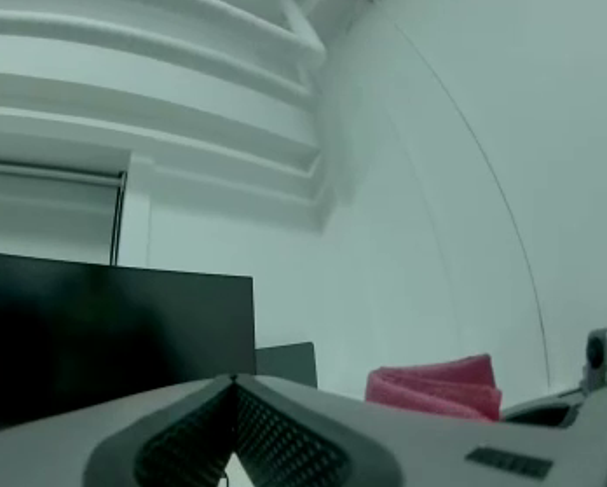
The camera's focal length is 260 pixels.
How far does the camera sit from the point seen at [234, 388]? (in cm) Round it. ~10 cm
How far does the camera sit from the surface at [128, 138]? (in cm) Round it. ~87 cm
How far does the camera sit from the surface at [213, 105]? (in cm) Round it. ~109 cm
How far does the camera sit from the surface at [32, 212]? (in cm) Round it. ~69 cm
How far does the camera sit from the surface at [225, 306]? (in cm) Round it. ~60 cm
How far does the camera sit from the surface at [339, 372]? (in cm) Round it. ~125 cm
